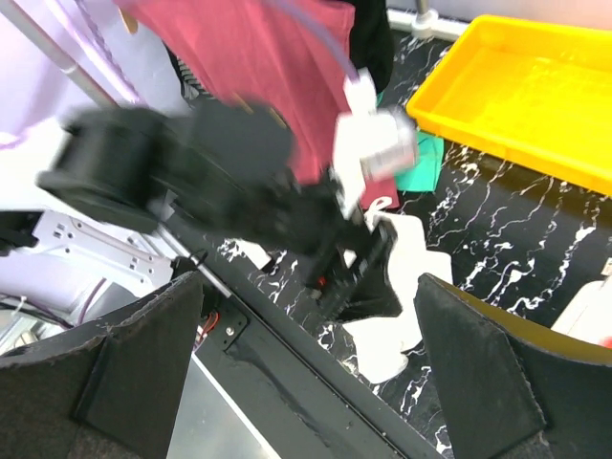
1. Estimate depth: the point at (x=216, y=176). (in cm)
20.7 cm.
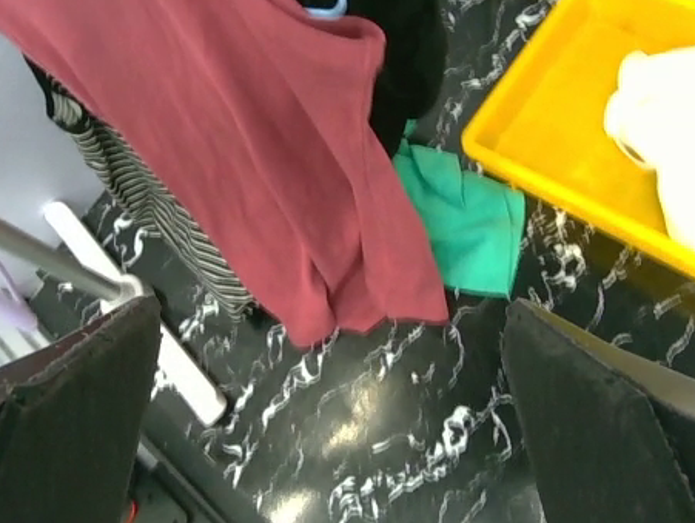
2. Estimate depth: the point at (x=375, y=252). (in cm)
56.4 cm.
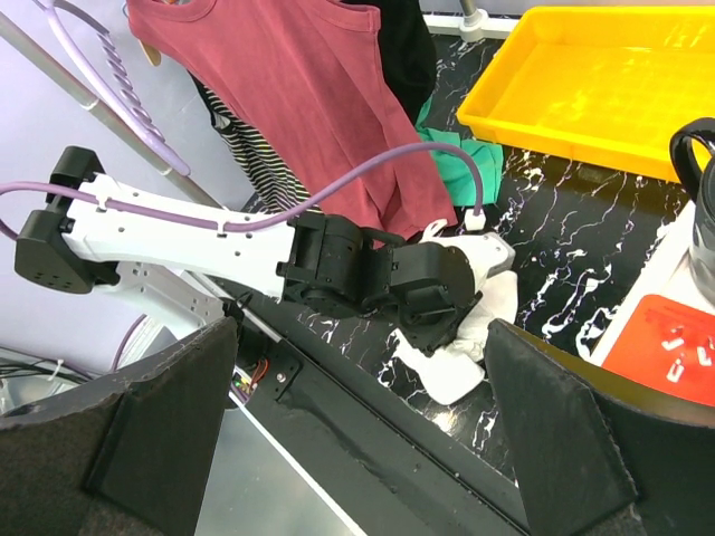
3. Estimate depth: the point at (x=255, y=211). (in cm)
91.3 cm.
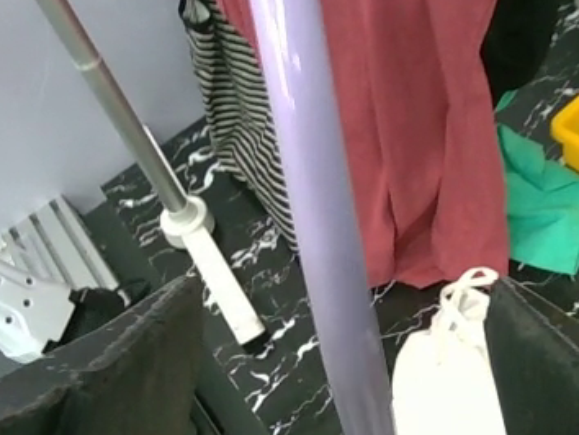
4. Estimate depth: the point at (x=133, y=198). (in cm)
82.8 cm.
